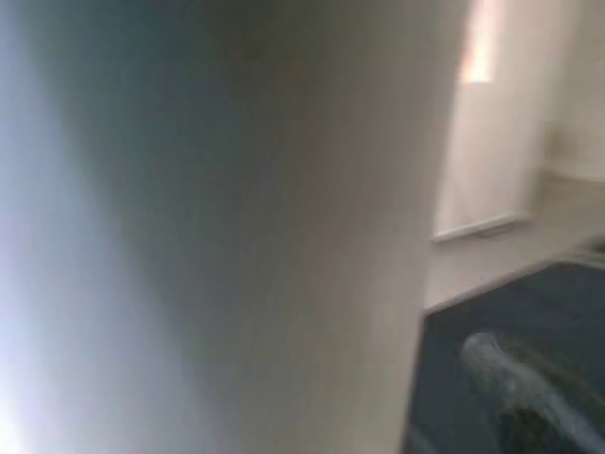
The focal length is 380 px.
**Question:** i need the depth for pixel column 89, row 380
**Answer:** ~0.047 m.

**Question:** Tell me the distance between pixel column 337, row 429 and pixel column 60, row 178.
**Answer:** ~0.051 m.

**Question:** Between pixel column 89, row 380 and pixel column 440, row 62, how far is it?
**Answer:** ~0.070 m.

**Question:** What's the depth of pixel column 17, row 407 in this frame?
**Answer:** ~0.062 m.

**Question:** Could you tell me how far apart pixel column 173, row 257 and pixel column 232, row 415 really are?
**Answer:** ~0.024 m.

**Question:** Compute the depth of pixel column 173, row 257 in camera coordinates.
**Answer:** ~0.040 m.

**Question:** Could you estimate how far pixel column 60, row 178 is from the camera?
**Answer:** ~0.036 m.

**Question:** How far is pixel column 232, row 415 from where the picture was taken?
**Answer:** ~0.049 m.

